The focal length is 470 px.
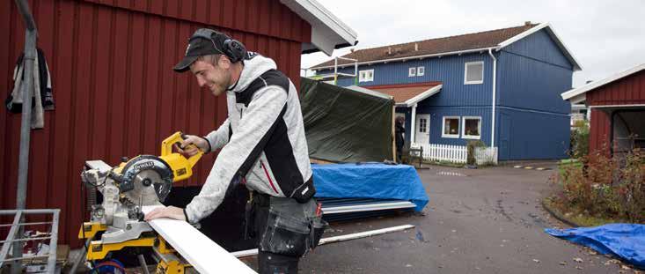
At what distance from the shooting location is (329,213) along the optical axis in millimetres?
7336

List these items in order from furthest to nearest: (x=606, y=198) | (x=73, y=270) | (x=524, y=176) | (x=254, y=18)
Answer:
(x=524, y=176), (x=606, y=198), (x=254, y=18), (x=73, y=270)

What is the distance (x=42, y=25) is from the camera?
16.0 feet

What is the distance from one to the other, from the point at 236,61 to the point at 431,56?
2196 cm

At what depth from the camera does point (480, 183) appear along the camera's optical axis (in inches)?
555

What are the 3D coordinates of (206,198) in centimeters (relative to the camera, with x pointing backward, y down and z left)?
(-213, 28, 53)

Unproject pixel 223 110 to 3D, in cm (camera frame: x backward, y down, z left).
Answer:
(-620, -35, 130)

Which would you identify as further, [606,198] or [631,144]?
[631,144]

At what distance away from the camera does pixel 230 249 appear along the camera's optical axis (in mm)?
5523

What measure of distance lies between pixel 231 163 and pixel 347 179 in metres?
5.41

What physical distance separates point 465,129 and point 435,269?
17567 mm

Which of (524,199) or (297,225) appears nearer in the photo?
(297,225)

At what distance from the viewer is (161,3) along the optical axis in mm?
5500

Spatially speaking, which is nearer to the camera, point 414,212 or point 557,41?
point 414,212

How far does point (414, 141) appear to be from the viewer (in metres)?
23.3

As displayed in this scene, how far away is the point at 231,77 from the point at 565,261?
5500mm

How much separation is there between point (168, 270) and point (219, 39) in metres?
1.16

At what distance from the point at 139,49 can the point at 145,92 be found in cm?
50

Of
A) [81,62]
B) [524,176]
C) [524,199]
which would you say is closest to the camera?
[81,62]

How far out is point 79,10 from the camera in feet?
16.6

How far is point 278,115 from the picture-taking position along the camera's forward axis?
2264 millimetres

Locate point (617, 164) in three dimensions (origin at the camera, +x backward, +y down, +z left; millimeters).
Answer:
(-8805, 509, -5505)

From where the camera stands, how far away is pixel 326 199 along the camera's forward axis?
7344 mm
